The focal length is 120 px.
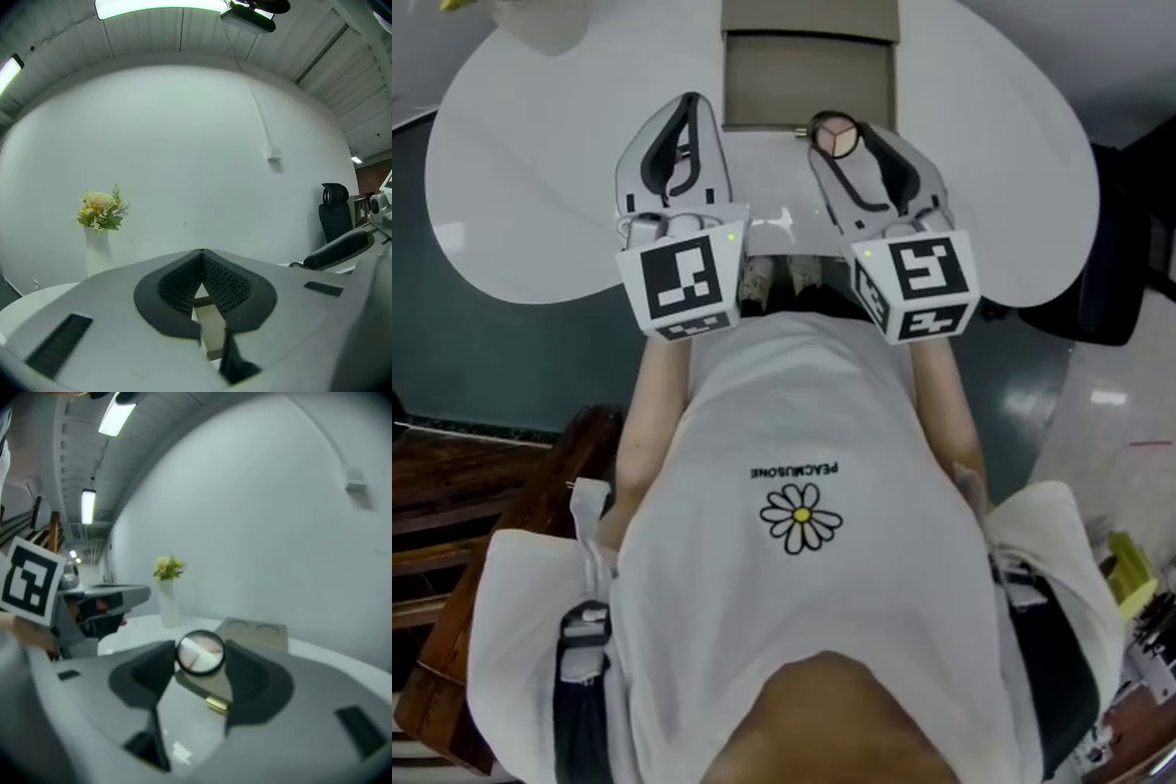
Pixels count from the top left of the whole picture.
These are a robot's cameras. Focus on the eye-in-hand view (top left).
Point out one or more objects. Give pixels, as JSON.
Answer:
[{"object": "black office chair", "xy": [334, 215]}, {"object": "box", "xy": [214, 330]}]

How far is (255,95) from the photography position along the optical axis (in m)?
0.664

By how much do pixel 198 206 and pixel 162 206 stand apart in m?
0.159

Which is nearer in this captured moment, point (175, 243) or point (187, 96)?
point (175, 243)

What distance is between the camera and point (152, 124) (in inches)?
21.57

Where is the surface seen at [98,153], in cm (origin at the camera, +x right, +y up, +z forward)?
(-52.0, 22.3, 50.2)

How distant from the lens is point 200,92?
2.007 feet

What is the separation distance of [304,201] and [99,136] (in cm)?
130.4

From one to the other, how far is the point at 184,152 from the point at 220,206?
1.028ft

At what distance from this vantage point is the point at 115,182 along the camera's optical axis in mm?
492

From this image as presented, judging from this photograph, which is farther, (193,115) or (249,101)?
(249,101)

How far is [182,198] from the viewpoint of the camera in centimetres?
51.1

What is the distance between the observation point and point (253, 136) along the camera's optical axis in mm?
597

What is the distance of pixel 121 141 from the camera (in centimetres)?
52.1

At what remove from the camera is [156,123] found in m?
0.552

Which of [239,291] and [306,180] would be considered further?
[306,180]

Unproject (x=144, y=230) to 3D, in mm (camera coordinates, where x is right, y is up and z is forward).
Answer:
(-226, -151, 477)

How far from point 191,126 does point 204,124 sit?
0.224 feet
